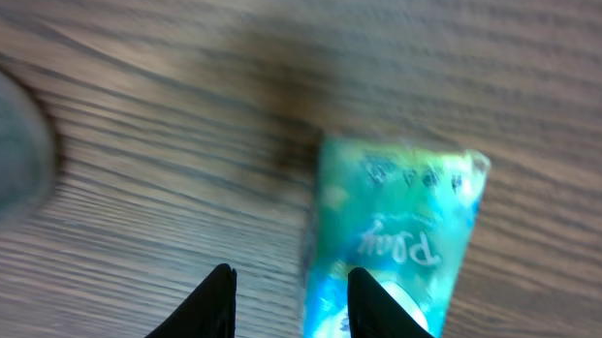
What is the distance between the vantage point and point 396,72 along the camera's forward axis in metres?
0.111

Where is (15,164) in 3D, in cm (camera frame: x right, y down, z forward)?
(-9.3, -0.2, 10.1)

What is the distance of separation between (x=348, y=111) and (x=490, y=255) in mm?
85

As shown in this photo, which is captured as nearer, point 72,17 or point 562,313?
point 72,17

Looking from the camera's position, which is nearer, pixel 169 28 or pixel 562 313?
pixel 169 28

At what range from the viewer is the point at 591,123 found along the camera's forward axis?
116 mm

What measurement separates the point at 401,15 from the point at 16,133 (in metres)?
0.134

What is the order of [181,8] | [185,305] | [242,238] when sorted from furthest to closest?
[242,238]
[181,8]
[185,305]

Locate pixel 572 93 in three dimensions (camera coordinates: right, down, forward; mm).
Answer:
(99, -28, 113)

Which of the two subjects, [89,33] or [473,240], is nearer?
[89,33]

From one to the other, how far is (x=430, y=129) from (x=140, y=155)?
0.360ft

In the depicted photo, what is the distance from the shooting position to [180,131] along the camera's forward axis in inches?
4.57

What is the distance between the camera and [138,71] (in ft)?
0.362

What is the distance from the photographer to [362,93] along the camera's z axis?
0.371 feet

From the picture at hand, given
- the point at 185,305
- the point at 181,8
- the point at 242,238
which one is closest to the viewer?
the point at 185,305

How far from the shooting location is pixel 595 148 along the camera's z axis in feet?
0.390

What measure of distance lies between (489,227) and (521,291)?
36 mm

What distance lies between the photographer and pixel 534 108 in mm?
115

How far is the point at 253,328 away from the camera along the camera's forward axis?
139 millimetres

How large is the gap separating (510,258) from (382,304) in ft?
0.306

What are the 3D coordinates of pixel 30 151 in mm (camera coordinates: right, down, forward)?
(-91, -6, 105)

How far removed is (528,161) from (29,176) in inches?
7.10

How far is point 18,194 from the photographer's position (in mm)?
103
